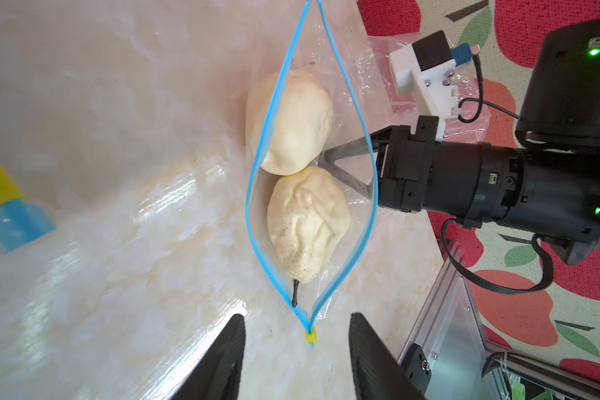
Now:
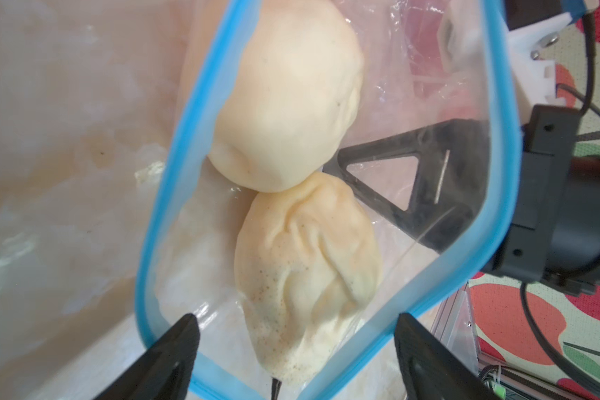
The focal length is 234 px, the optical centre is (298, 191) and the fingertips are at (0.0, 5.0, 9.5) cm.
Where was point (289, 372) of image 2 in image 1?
[302, 273]
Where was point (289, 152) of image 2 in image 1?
[297, 153]
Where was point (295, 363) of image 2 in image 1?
[304, 268]
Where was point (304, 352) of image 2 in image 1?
[309, 261]
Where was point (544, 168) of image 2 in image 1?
[421, 148]
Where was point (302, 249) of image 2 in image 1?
[303, 207]
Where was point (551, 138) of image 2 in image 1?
[424, 132]
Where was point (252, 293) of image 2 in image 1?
[279, 233]
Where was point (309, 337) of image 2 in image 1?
[311, 253]
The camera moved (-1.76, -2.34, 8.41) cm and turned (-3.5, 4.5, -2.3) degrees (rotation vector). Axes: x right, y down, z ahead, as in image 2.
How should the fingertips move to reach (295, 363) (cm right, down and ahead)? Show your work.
Same point in image 1: (304, 268)
Lens distortion: small
Without the rotation = (304, 268) rotated by (3.5, -4.5, 2.3) degrees = (283, 252)
Parallax in y = 252 - 363 = -111 px
Pixels from centre = 252 - 191 = 61 px
Depth = (focal length · move down - pixels from centre · move ahead) / parallax = (234 · (-2.34) - 61 · 8.41) / (-111) = (-547.56 - 513.01) / (-111) = -1060.57 / (-111) = 9.6 cm
Right of the camera ≈ -0.1 cm
Down from the camera ≈ 6.6 cm
Offset = (right, down, depth) - fingertips = (-0.1, 6.6, 9.6) - (0.0, 5.0, 9.5) = (-0.1, 1.6, 0.1) cm
Would closing now pinch that exact spot? maybe
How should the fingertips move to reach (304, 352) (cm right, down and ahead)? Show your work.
Same point in image 1: (309, 261)
Lens distortion: small
Without the rotation = (309, 261) rotated by (3.5, -4.5, 2.3) degrees = (288, 246)
Parallax in y = 246 - 352 = -106 px
Pixels from centre = 246 - 191 = 55 px
Depth = (focal length · move down - pixels from centre · move ahead) / parallax = (234 · (-2.34) - 55 · 8.41) / (-106) = (-547.56 - 462.55) / (-106) = -1010.11 / (-106) = 9.5 cm
Right of the camera ≈ 0.2 cm
Down from the camera ≈ 6.1 cm
Offset = (right, down, depth) - fingertips = (0.2, 6.1, 9.5) - (0.0, 5.0, 9.5) = (0.2, 1.1, 0.0) cm
Would closing now pinch that exact spot? yes
